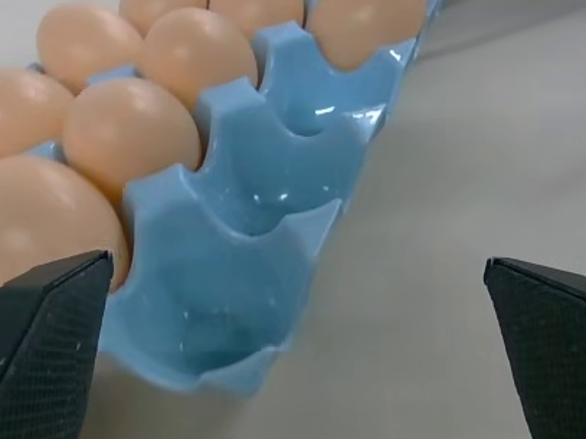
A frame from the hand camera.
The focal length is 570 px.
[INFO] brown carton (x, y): no brown carton visible
[INFO] distance from camera to pixel (173, 324) (cm): 14
